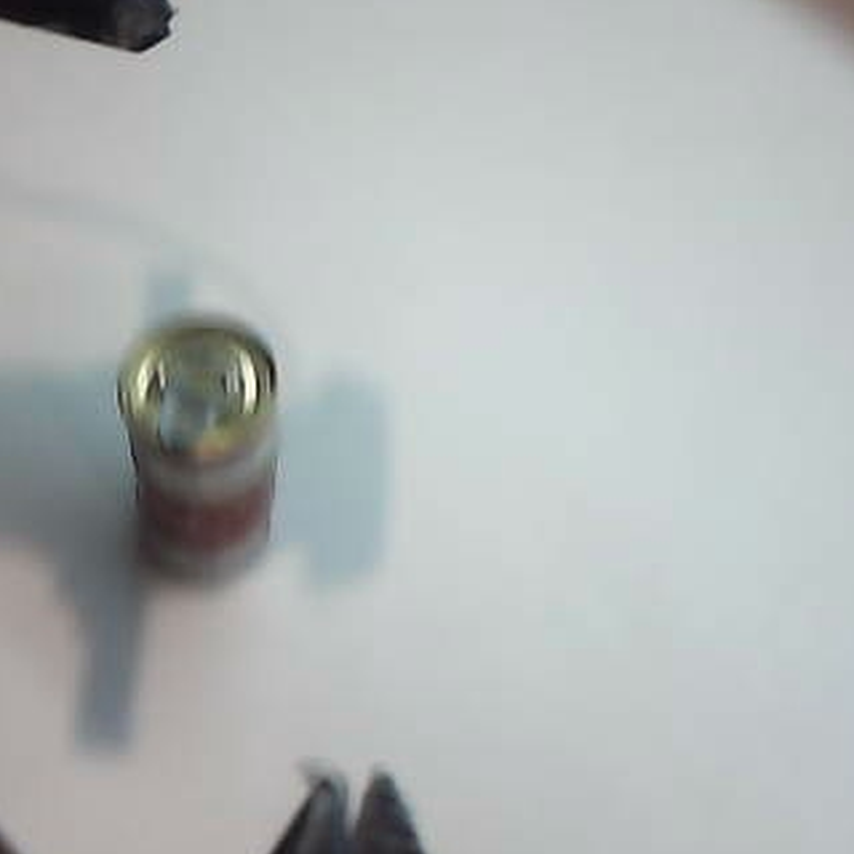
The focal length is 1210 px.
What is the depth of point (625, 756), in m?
0.478
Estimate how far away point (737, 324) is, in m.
0.588
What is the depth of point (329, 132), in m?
0.600
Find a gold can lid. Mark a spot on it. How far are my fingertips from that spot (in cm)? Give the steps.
Where the fingertips would meet: at (360, 796), depth ≈ 9.6 cm
Gold can lid: at (196, 388), depth ≈ 40.4 cm
Forward = object depth - fingertip depth = 40.4 - 9.6 = 30.8 cm
Right of the fingertips ≈ -8.4 cm
Down from the fingertips ≈ -1.6 cm
Total distance = √(forward² + right² + down²) = √(30.8² + (-8.4)² + (-1.6)²) = 32.0 cm
